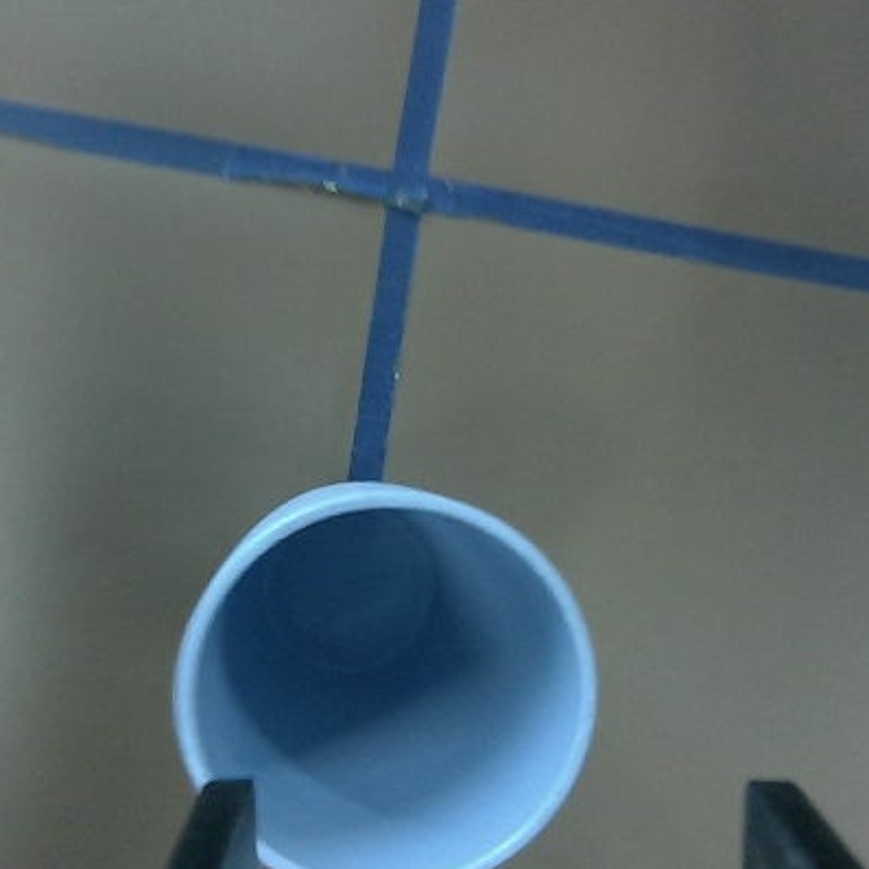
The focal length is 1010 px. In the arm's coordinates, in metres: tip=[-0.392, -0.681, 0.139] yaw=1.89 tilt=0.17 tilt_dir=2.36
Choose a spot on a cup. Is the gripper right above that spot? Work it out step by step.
Cup: at (389, 662)
Where the gripper would land: (390, 642)
Error right in the image ≈ -0.001 m
Error up in the image ≈ -0.006 m
Image right, in the arm's axes = (cos(yaw), sin(yaw)) = (cos(1.89), sin(1.89)) = (-0.314, 0.949)
Image up, in the arm's axes = (-sin(yaw), cos(yaw)) = (-0.949, -0.314)
Move = error right * image right + error up * image up = -0.001 * (-0.314, 0.949) + (-0.006) * (-0.949, -0.314) = (0.006, 0.001) m
Goal = tip + move = (-0.392, -0.681) + (0.006, 0.001) = (-0.386, -0.680) m
Distance to move = sqrt(0.006^2 + 0.001^2) = 0.006 m
Lined up (within 0.02 m)? 0.006 < 0.02, so yes
